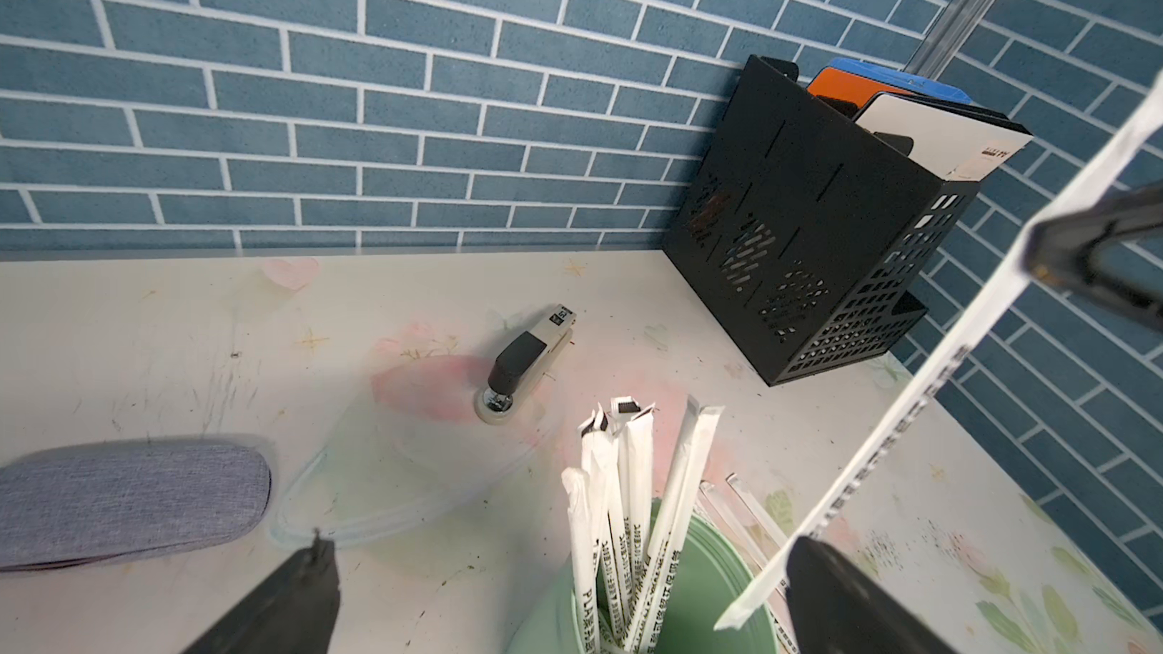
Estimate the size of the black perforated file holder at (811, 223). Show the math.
Physical size ≈ 27.2 cm
Opposite edges: (752, 364), (863, 130)
Size in the image = √((863 - 752)² + (364 - 130)²) = 259 px
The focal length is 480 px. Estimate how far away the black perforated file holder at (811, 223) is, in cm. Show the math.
Distance from the camera = focal length · physical size / size in the image = 480 · 27.2 / 259 = 50.4 cm
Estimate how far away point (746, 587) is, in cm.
22.7
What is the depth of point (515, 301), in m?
0.564
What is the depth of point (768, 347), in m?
0.570
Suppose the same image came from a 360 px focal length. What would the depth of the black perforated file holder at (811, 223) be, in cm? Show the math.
Distance from the camera = focal length · physical size / size in the image = 360 · 27.2 / 259 = 37.8 cm
